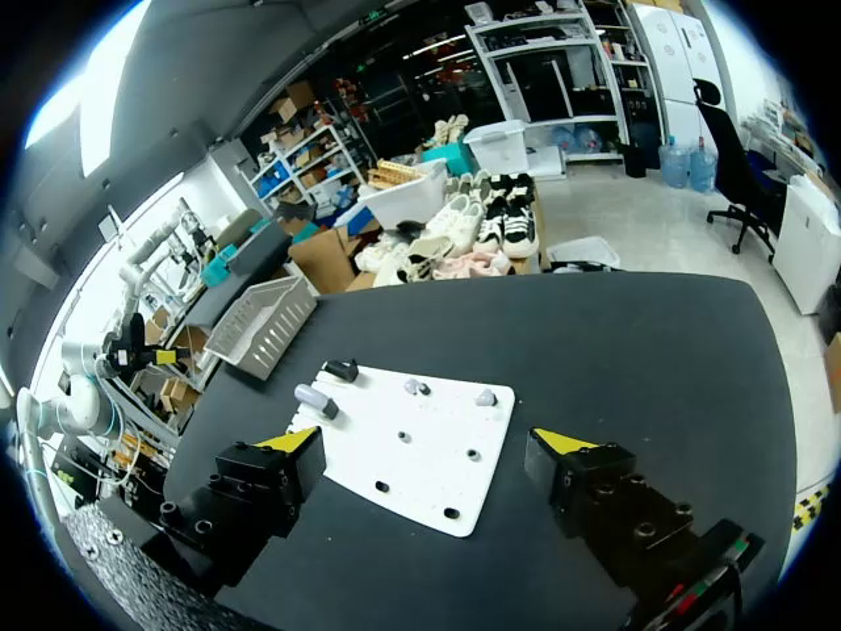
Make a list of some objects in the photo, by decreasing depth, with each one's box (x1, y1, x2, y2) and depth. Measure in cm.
- white plastic bin: [359, 159, 447, 230], 115.2 cm
- white plastic bin: [464, 120, 530, 175], 108.2 cm
- white sneaker: [423, 195, 470, 238], 95.5 cm
- white sneaker: [448, 202, 485, 256], 92.0 cm
- black sneaker: [473, 196, 509, 254], 84.4 cm
- white sneaker: [397, 237, 453, 283], 82.1 cm
- black sneaker: [502, 195, 539, 259], 78.1 cm
- grey plastic basket: [205, 277, 317, 380], 46.5 cm
- grey plastic peg: [294, 384, 339, 419], 32.0 cm
- white plastic board: [289, 365, 515, 538], 26.8 cm
- grey plastic peg: [476, 389, 497, 406], 26.4 cm

